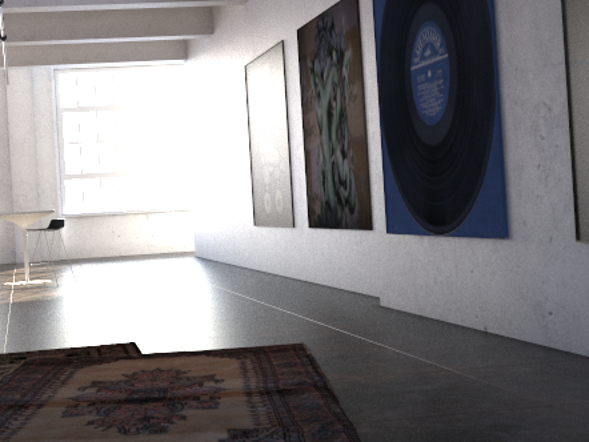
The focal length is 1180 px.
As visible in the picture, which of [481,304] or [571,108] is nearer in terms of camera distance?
[571,108]

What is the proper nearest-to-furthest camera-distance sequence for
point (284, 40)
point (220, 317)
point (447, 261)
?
point (447, 261) → point (220, 317) → point (284, 40)

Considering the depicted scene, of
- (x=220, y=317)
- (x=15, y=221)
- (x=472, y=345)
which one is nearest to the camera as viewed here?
(x=472, y=345)

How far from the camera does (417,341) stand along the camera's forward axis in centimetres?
710

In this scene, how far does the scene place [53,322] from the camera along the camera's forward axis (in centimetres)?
951

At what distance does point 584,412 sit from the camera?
4659mm

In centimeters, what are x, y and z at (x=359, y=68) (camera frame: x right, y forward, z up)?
(56, 1046, 135)

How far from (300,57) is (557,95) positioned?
647cm

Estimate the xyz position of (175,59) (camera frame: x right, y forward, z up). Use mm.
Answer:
(-2088, 20466, 2831)

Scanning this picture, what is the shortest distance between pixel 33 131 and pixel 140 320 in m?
13.9

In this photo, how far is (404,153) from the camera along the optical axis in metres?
8.70

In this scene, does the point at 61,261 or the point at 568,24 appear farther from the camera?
the point at 61,261

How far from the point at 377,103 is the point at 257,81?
562 centimetres

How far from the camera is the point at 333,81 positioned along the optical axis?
11299 millimetres

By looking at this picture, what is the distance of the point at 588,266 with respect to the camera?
608cm

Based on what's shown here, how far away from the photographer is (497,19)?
22.8 ft

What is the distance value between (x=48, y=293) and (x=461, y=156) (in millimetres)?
6830

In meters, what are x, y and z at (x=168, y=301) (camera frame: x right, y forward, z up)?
(-1.19, 11.09, -0.76)

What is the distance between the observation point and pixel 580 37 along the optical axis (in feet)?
19.6

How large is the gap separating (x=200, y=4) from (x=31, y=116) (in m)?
8.40

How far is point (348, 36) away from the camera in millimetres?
10719

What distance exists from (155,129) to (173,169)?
0.88m
